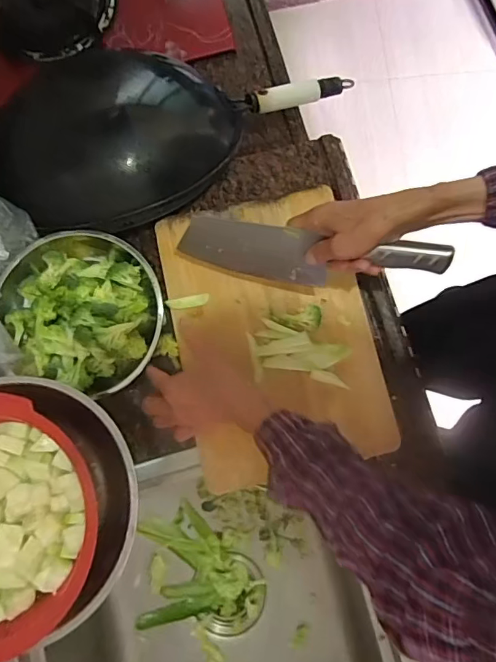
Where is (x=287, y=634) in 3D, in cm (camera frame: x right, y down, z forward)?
(5.7, 42.5, 73.4)

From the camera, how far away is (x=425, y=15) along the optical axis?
1345 millimetres

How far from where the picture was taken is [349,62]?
1.423m

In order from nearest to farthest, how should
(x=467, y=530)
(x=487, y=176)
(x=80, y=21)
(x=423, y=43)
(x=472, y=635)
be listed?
(x=472, y=635) → (x=467, y=530) → (x=487, y=176) → (x=80, y=21) → (x=423, y=43)

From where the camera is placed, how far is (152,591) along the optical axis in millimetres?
728

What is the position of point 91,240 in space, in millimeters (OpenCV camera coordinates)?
(-180, -108, 548)

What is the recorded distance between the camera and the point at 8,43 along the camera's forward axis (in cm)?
69.1

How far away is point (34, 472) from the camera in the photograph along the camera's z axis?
49.9 centimetres

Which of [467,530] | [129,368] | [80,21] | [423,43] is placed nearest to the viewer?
[467,530]

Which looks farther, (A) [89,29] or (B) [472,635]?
(A) [89,29]

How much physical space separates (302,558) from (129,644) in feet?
0.871

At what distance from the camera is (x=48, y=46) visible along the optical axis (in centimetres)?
70.6

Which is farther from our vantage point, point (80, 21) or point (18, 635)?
point (80, 21)

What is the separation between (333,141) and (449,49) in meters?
1.174

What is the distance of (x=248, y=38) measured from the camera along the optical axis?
0.729 meters

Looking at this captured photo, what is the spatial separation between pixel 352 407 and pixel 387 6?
1342 millimetres

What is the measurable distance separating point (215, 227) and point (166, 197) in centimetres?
8.5

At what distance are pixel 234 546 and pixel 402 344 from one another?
15.76 inches

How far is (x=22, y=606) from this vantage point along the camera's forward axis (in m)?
0.483

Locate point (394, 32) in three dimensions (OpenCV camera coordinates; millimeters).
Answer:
(453, -923, 1377)

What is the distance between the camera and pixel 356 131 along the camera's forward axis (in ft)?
4.578

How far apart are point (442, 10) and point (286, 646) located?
161.6 cm
